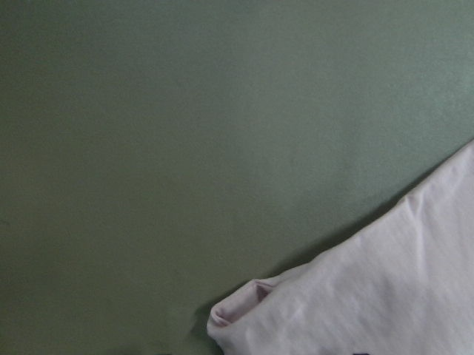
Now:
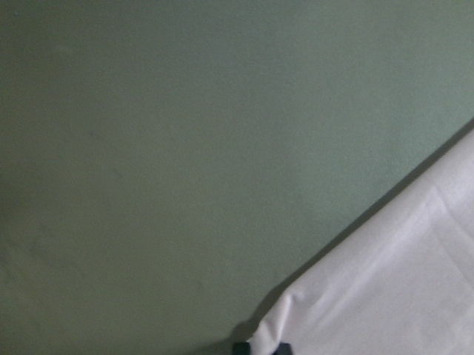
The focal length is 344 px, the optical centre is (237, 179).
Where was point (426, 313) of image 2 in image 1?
[330, 268]
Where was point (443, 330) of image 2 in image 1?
[349, 279]
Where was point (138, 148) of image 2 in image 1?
[21, 194]
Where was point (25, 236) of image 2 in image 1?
out of view
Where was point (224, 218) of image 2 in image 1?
[119, 235]
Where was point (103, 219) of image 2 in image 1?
[7, 269]
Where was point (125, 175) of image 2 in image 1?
[16, 223]
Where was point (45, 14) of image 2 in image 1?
out of view
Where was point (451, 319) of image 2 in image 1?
[354, 267]
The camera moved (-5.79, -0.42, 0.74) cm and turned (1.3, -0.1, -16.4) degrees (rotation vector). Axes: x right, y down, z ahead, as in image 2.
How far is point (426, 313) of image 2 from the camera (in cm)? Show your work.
Match in image 1: (330, 268)
Lens distortion: small
Without the rotation = (330, 268) rotated by (-1.3, 0.1, 16.4) degrees = (301, 299)
Parallax in x = 301 - 426 = -125 px
Pixels from centre = 301 - 237 = 64 px
Depth = (focal length * move right - pixels from centre * move ahead) / parallax = (344 * (-5.79) - 64 * 0.74) / (-125) = (-1991.76 - 47.36) / (-125) = -2039.12 / (-125) = 16.3 cm
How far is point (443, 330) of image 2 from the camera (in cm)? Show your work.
Match in image 1: (349, 279)
Lens distortion: small
Without the rotation = (349, 279) rotated by (-1.3, 0.1, 16.4) degrees = (316, 315)
Parallax in x = 316 - 443 = -127 px
Pixels from centre = 316 - 237 = 79 px
Depth = (focal length * move right - pixels from centre * move ahead) / parallax = (344 * (-5.79) - 79 * 0.74) / (-127) = (-1991.76 - 58.46) / (-127) = -2050.22 / (-127) = 16.1 cm
